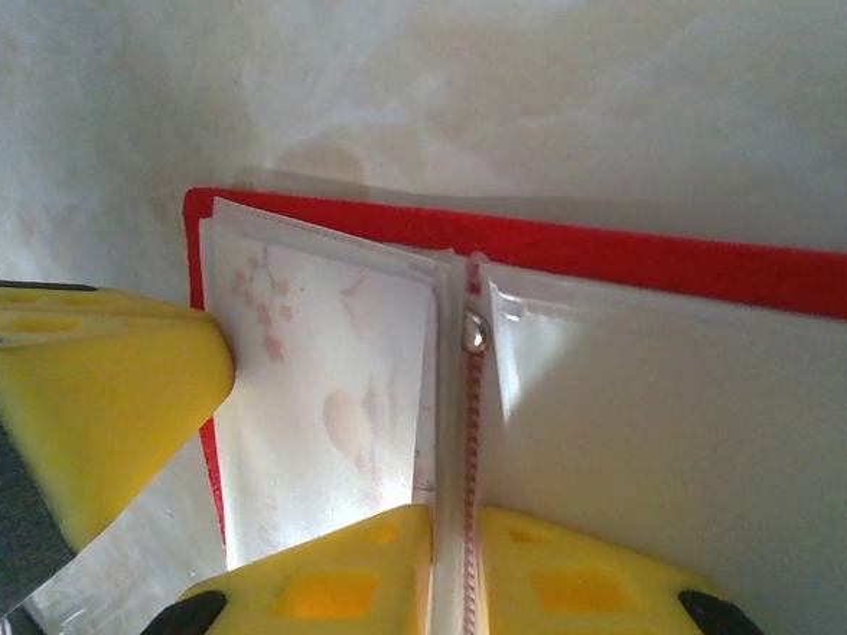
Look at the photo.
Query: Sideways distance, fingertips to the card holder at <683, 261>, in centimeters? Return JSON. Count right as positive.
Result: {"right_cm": 2.5}
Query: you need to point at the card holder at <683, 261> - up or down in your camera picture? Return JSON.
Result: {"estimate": "up"}
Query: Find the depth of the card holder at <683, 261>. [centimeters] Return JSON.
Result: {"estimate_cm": 6.3}
